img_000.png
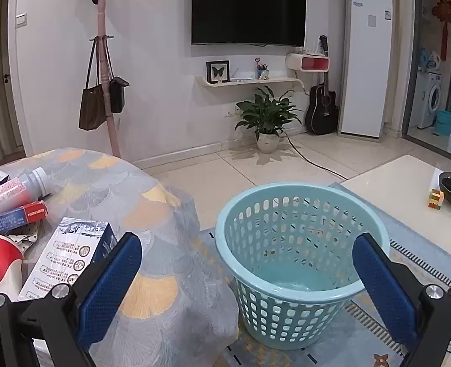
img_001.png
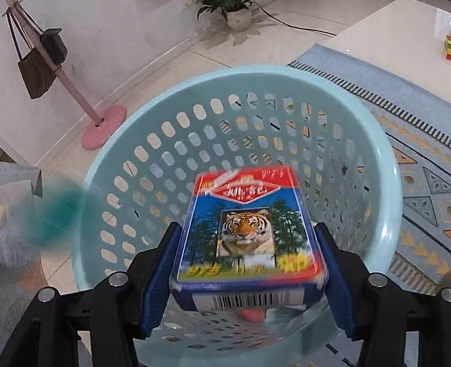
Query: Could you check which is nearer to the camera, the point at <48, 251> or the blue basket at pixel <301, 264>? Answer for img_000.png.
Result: the point at <48, 251>
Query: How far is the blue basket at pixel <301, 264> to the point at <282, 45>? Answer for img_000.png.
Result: about 197.0 cm
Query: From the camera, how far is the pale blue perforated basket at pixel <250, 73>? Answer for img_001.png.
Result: about 23.3 cm
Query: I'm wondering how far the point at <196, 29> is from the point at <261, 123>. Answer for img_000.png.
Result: about 87.5 cm
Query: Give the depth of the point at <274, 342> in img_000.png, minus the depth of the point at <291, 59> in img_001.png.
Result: -88.6 cm
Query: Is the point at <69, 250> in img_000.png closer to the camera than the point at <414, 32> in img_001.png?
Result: yes
